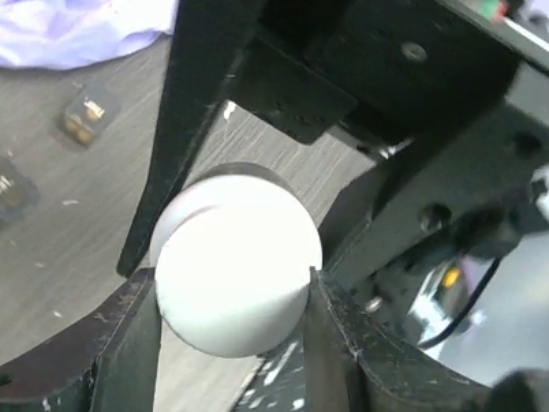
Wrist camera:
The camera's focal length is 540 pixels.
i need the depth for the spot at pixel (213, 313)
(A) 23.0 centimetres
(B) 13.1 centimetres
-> B
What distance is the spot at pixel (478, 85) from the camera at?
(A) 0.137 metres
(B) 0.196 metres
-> A
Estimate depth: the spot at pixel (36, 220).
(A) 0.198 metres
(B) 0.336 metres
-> B
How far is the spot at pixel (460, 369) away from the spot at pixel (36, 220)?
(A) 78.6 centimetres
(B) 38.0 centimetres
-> B
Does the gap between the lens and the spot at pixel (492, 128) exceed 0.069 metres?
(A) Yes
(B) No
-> A
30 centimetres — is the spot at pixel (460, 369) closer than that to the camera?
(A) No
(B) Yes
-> A
